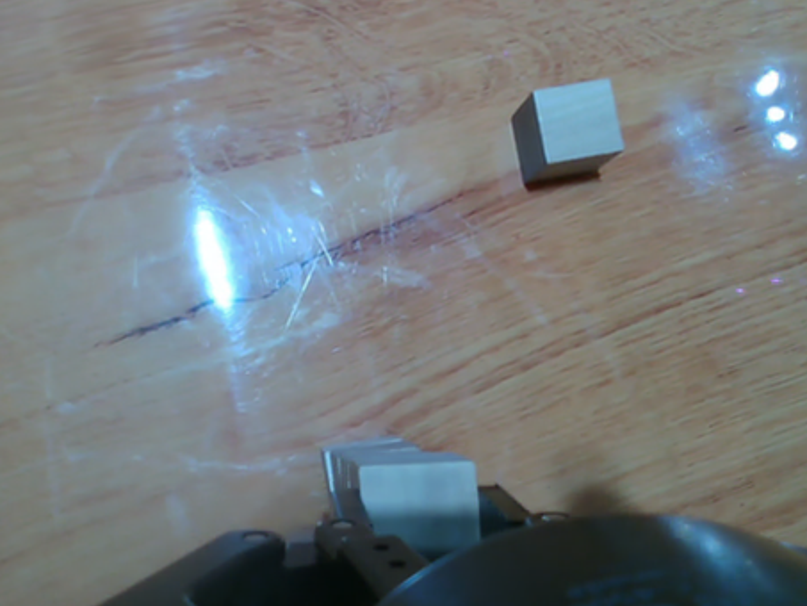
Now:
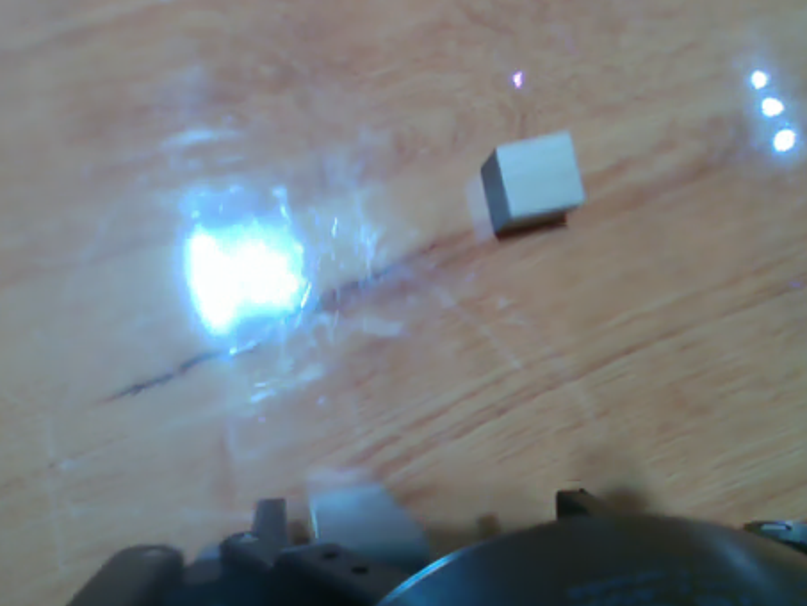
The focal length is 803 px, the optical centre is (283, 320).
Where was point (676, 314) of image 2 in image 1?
[708, 275]
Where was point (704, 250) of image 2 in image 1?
[739, 210]
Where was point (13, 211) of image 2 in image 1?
[18, 139]
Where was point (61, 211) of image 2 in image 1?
[69, 141]
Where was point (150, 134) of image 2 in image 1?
[166, 65]
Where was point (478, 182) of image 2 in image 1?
[508, 131]
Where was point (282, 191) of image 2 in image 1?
[304, 132]
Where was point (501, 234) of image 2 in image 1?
[531, 185]
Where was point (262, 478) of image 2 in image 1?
[271, 428]
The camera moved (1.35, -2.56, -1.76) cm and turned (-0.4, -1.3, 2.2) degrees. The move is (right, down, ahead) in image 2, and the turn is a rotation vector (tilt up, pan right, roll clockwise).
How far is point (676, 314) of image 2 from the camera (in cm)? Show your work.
In image 1: (708, 275)
Lens distortion: small
Without the rotation = (708, 275) rotated by (0.4, 1.3, -2.2) degrees = (730, 252)
Parallax in y = 252 − 314 = -62 px
Pixels from centre = 252 − 320 = -68 px
Depth = (focal length × move down − pixels from centre × move ahead) ÷ parallax = (803 × (-2.56) − (-68) × (-1.76)) ÷ (-62) = (-2055.68 − 119.68) ÷ (-62) = -2175.36 ÷ (-62) = 35.1 cm
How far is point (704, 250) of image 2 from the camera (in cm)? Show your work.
In image 1: (739, 210)
Lens distortion: small
Without the rotation = (739, 210) rotated by (0.4, 1.3, -2.2) degrees = (759, 185)
Parallax in y = 185 − 250 = -65 px
Pixels from centre = 185 − 320 = -135 px
Depth = (focal length × move down − pixels from centre × move ahead) ÷ parallax = (803 × (-2.56) − (-135) × (-1.76)) ÷ (-65) = (-2055.68 − 237.6) ÷ (-65) = -2293.28 ÷ (-65) = 35.3 cm
